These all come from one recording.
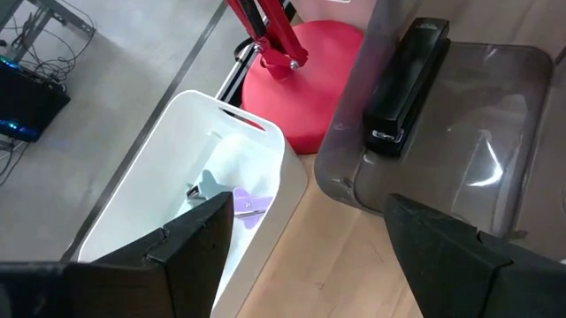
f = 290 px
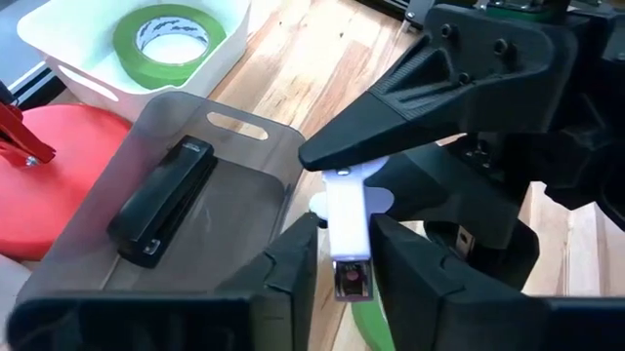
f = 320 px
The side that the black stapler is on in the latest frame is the left.
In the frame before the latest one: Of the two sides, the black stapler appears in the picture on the right.
